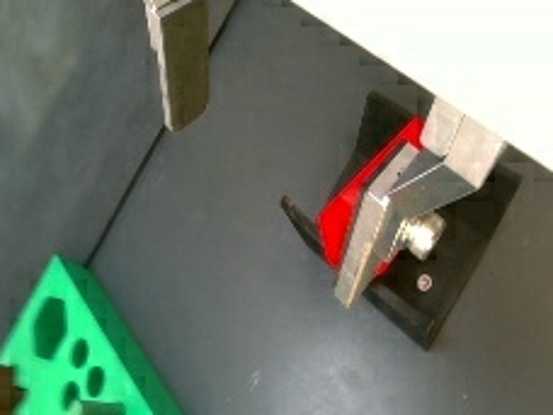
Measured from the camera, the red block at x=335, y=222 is 24.6 centimeters away.
